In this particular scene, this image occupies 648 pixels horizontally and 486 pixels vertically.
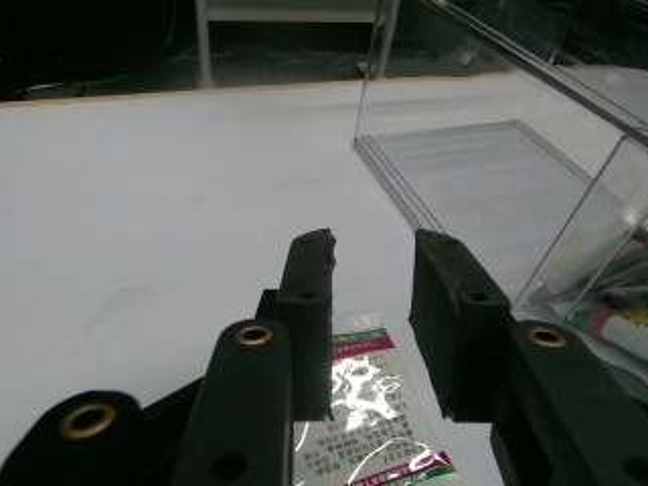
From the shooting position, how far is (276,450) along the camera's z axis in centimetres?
4.8

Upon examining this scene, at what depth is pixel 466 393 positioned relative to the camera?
0.266ft

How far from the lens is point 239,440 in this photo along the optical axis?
0.05 m

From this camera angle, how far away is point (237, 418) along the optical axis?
5.2 centimetres

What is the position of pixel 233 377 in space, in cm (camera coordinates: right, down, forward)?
(-1.2, 1.8, 5.9)

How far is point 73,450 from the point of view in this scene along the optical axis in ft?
0.17

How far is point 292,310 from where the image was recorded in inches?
3.00

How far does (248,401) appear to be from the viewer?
2.16 inches

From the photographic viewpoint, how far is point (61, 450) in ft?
0.17

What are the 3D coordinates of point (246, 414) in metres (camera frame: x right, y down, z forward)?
(-0.009, 0.021, 0.053)
